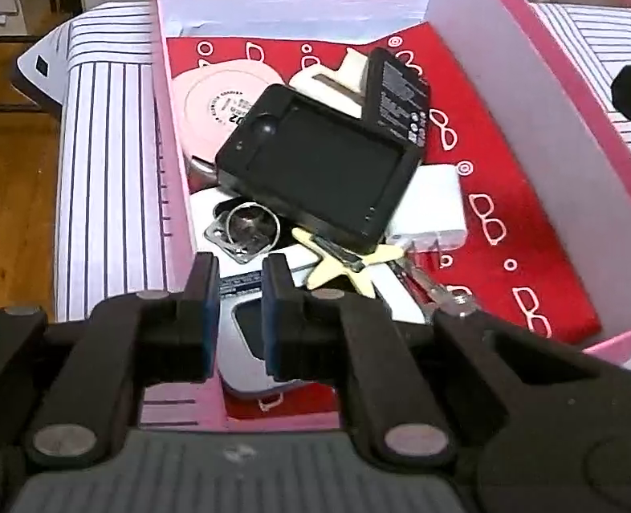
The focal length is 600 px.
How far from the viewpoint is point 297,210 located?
0.29 m

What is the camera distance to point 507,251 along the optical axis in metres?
0.32

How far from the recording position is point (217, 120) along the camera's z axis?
0.32 meters

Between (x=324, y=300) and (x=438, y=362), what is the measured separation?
25 millimetres

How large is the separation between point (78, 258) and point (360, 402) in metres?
0.26

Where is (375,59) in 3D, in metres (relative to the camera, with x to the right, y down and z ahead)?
(0.037, -0.116, 0.345)

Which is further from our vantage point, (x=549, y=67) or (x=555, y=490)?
(x=549, y=67)

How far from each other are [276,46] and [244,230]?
0.15 meters

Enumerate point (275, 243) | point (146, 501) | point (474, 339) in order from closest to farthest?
point (146, 501) < point (474, 339) < point (275, 243)

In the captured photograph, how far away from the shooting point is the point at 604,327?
0.29 m

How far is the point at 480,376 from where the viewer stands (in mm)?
79

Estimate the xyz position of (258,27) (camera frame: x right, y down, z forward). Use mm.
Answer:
(-38, -154, 384)

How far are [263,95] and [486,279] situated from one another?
6.02 inches

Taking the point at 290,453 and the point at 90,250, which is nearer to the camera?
the point at 290,453

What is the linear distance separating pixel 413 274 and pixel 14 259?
3.023 ft

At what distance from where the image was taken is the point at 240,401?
0.26m

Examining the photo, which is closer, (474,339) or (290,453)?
(290,453)

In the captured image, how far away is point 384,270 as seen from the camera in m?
0.30

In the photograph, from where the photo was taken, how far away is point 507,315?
29.8cm

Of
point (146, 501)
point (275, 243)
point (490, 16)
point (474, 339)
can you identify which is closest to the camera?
point (146, 501)

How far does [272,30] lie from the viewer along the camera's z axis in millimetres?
388

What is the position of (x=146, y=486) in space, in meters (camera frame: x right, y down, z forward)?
(-0.016, 0.025, 0.057)
